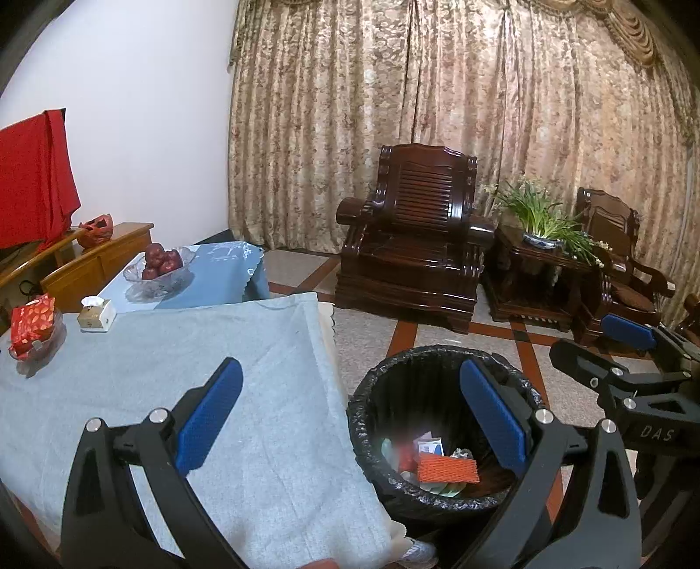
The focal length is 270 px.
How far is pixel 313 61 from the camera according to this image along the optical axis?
5.598ft

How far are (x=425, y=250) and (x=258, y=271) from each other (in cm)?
97.0

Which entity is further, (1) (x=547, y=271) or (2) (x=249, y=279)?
(1) (x=547, y=271)

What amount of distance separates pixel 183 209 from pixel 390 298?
1.87 metres

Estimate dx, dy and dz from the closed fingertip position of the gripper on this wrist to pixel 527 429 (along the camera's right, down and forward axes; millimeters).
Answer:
(56, 11, -67)

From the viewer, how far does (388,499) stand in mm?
264

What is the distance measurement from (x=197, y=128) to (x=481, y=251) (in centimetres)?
244.1

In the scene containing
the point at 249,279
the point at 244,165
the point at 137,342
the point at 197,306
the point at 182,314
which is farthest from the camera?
the point at 244,165

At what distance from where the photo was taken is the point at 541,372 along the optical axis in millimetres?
1086

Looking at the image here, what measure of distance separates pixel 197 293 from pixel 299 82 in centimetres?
208.8

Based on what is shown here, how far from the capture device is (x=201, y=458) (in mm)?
67

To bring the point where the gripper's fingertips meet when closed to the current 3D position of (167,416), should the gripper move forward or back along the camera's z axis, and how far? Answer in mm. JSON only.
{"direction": "back", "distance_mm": 67}

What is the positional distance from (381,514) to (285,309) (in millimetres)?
489

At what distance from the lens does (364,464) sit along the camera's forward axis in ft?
0.98

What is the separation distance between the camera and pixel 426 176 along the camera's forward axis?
68.47 inches

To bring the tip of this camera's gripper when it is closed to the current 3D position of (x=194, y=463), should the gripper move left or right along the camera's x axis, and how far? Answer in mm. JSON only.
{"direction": "left", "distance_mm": 51}

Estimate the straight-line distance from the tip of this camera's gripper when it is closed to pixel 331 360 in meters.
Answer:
0.41

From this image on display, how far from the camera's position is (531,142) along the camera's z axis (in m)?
1.45

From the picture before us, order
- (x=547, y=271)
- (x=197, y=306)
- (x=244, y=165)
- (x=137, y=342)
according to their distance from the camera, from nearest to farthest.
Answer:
(x=137, y=342), (x=197, y=306), (x=547, y=271), (x=244, y=165)

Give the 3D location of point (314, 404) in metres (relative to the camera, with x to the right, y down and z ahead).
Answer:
(-0.060, 0.189, 0.401)

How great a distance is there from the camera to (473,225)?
119.9 centimetres

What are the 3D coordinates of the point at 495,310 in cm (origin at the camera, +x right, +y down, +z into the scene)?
(89.8, 15.0, 152.1)

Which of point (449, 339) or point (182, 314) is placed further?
point (449, 339)

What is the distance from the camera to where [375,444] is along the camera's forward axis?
0.33 meters

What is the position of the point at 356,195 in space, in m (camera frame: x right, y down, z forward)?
(0.035, -0.762, 2.164)

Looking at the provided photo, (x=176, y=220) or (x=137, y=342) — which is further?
(x=176, y=220)

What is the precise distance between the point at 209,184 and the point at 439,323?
2289mm
